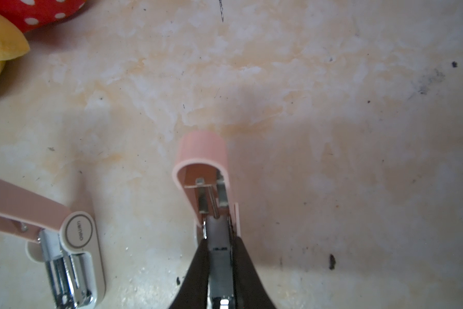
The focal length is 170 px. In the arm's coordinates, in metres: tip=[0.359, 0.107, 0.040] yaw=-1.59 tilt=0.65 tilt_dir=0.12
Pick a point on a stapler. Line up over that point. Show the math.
Stapler: at (25, 212)
Where the gripper would land: (217, 249)
Gap right in the image ≈ -0.107 m
Gap up in the image ≈ 0.019 m
Image right, in the arm's axes = (cos(yaw), sin(yaw)) = (cos(-1.59), sin(-1.59)) = (-0.019, -1.000)
Image up, in the arm's axes = (-sin(yaw), cos(yaw)) = (1.000, -0.019)
Move = gap right × image right + gap up × image up = -0.107 × (-0.019, -1.000) + 0.019 × (1.000, -0.019) = (0.021, 0.107) m
Target = tip + move = (0.359, 0.107) + (0.021, 0.107) = (0.380, 0.214) m
Length of the move = √(0.021² + 0.107²) = 0.109 m
Lined up before moving (within 0.02 m)? 0.109 ≥ 0.02, so no
